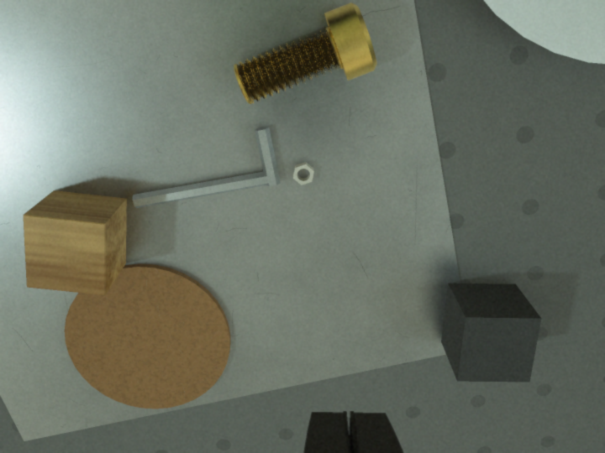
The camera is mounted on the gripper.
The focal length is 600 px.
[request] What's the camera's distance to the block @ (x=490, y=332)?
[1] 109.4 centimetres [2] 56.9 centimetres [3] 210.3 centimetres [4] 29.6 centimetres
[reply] 4
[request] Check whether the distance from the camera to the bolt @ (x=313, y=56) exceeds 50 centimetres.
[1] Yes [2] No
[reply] 2
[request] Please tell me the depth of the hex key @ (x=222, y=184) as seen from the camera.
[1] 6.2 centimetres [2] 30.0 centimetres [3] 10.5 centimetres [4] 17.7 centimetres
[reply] 2
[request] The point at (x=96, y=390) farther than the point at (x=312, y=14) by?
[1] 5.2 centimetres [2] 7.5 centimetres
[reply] 2
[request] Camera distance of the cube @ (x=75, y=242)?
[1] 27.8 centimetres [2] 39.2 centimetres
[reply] 1
